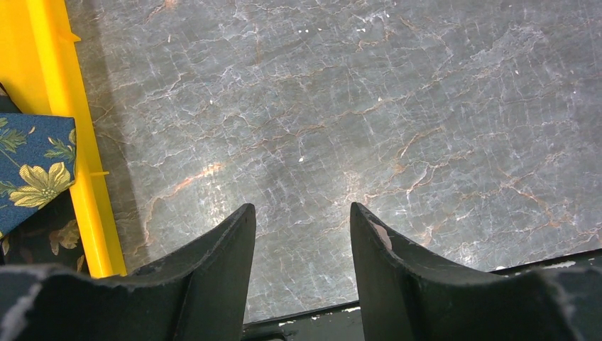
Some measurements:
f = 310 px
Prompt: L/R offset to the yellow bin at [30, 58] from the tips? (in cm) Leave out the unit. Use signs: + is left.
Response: 24.8

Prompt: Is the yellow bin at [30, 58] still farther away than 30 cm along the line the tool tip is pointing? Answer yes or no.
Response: No.

